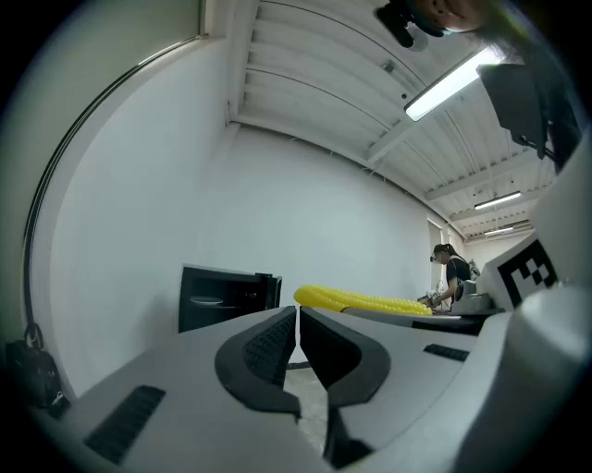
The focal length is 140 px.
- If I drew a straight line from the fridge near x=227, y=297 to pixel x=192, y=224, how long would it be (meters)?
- 0.79 m.
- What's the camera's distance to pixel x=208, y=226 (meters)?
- 1.15 m.
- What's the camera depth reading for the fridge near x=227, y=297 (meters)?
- 0.70 m.
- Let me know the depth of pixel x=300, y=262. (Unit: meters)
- 1.35 m.
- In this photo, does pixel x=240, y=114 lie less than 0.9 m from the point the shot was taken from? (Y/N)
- N.
